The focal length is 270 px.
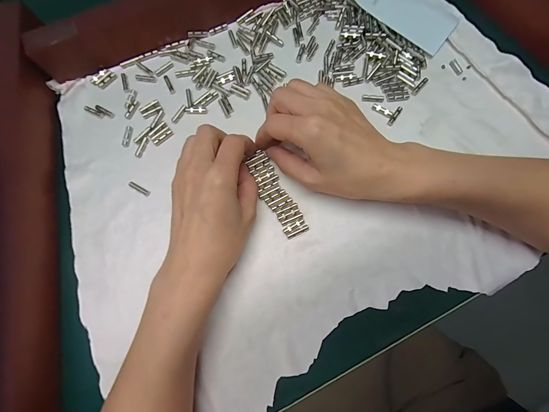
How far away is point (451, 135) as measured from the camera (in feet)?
0.806

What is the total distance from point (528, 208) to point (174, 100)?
302 millimetres

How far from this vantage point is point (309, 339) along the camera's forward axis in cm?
21.0

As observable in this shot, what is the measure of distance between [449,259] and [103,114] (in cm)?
34.2

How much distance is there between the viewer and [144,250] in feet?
0.763

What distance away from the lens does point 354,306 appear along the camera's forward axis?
21.4 centimetres

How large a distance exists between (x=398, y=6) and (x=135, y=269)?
360 millimetres

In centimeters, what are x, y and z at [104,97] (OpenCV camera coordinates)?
(-16.9, -10.8, 26.7)

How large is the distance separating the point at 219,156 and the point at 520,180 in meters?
0.209

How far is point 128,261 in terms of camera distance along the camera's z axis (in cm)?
22.9

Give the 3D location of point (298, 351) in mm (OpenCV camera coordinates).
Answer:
(18, 113, 207)

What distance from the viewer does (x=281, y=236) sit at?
0.752 ft

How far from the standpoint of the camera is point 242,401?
0.651 ft

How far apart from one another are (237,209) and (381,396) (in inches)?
11.69

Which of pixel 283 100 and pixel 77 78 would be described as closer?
pixel 283 100

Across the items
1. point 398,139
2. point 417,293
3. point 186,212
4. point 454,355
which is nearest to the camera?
point 186,212

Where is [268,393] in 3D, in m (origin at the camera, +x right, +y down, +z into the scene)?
(-0.004, 0.141, 0.201)

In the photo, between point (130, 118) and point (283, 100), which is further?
point (130, 118)

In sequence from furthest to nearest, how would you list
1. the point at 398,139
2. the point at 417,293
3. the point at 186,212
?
the point at 398,139 > the point at 417,293 > the point at 186,212

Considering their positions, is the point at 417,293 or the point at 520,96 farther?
the point at 520,96

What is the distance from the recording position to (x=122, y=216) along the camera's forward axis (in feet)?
0.790

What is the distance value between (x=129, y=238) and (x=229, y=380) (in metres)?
0.143

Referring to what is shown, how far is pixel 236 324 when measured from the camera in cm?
21.2
